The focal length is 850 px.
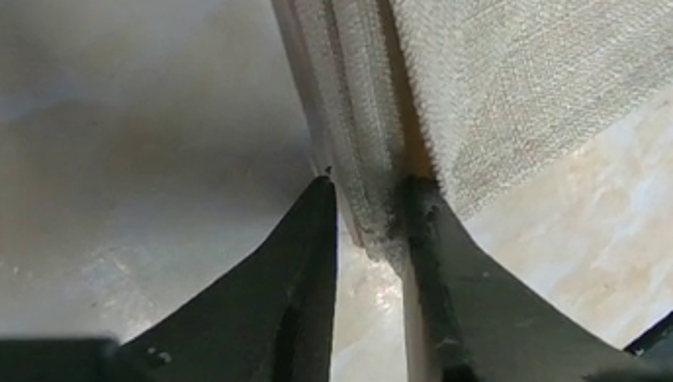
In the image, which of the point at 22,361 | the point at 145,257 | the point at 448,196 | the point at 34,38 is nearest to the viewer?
the point at 22,361

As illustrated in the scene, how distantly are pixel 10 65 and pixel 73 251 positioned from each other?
3.3cm

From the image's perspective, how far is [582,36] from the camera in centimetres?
16.8

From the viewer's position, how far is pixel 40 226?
0.417 ft

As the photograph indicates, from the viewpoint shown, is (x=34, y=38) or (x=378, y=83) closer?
(x=34, y=38)

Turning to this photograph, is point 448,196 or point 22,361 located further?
point 448,196

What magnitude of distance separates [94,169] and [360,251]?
0.060m

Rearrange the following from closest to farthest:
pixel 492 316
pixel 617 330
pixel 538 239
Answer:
pixel 492 316 < pixel 538 239 < pixel 617 330

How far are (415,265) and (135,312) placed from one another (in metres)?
0.060

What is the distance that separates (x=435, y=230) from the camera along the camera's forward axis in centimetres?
11.7

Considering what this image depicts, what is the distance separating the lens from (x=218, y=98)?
13.1cm

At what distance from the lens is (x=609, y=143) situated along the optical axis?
0.193 metres

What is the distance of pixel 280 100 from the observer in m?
0.138

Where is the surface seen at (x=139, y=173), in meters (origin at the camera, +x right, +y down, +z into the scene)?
(-0.030, -0.003, 0.131)

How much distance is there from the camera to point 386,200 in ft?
0.526

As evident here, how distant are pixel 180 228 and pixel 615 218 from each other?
0.118 meters

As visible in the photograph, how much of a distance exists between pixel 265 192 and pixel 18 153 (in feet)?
0.140

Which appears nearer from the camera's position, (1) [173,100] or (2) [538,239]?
(1) [173,100]

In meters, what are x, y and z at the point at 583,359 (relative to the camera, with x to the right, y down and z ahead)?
(0.022, 0.015, 0.077)

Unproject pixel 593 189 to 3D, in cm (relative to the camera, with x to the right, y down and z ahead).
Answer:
(6.1, -0.1, 19.9)

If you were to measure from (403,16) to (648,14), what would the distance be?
66mm

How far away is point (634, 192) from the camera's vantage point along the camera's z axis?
20.9 centimetres

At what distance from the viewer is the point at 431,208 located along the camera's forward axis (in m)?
0.127
